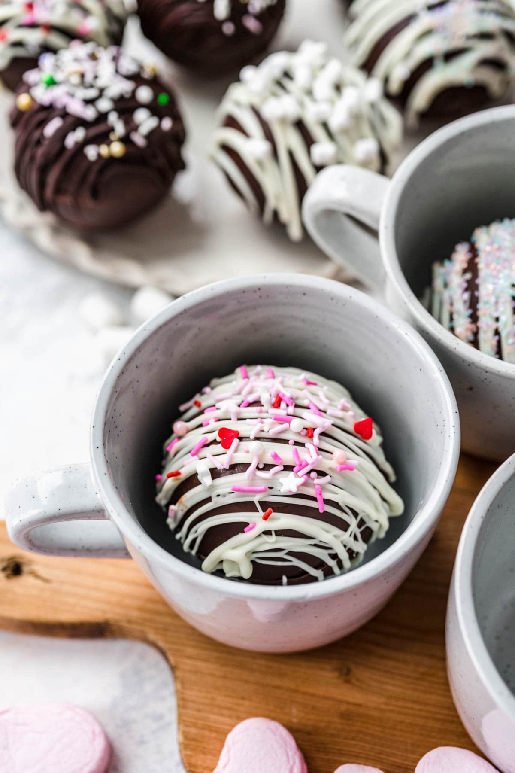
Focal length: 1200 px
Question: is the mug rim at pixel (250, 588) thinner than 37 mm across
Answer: No

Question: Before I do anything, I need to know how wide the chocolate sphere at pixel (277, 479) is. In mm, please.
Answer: 65 mm

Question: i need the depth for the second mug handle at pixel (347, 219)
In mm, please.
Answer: 371 mm

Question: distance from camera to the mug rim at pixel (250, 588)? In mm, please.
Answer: 283 mm

